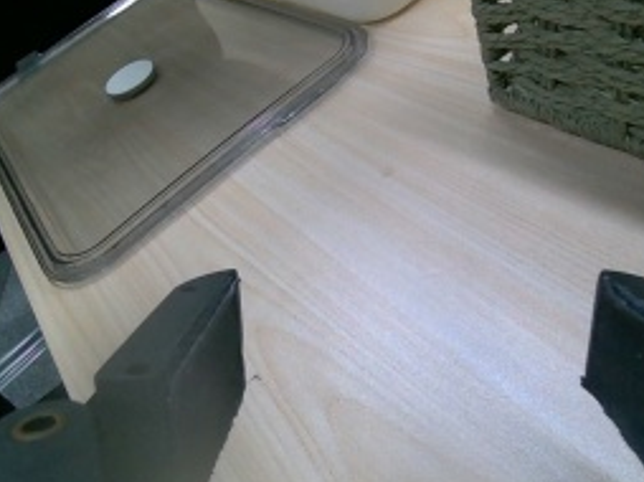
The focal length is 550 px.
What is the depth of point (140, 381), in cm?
6.8
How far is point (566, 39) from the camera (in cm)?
17.5
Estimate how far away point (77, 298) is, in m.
0.245
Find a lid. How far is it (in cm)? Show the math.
Pixel: (120, 123)
Edge pixels: (13, 206), (269, 2)
Span in the image = sqrt((269 - 13)^2 + (206 - 2)^2) = 327 px
True span ≈ 20.2 cm
Depth = focal length * true span / span in the image = 550 * 20.2 / 327 = 34.0 cm
